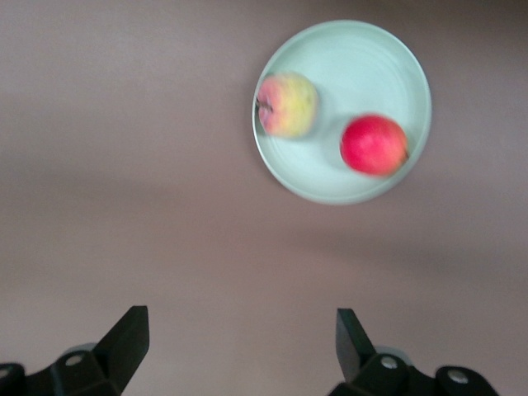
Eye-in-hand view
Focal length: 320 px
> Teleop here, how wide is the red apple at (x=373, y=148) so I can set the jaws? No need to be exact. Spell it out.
three inches
